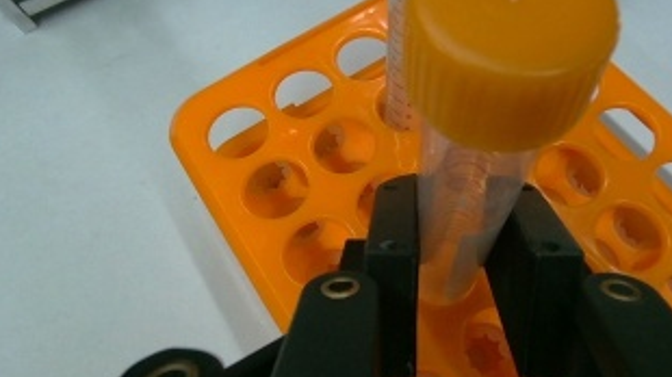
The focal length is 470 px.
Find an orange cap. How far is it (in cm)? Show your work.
Pixel: (512, 14)
Endpoints: (406, 43), (614, 43)
Size in the image = 614 - 406 = 208 px
Actual size ≈ 1.9 cm
Distance = focal length × actual size / size in the image = 470 × 1.9 / 208 = 4.3 cm
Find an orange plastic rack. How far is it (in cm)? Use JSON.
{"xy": [670, 224], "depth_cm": 12.4}
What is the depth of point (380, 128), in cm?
13.6
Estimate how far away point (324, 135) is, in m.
0.137
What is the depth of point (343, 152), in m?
0.138
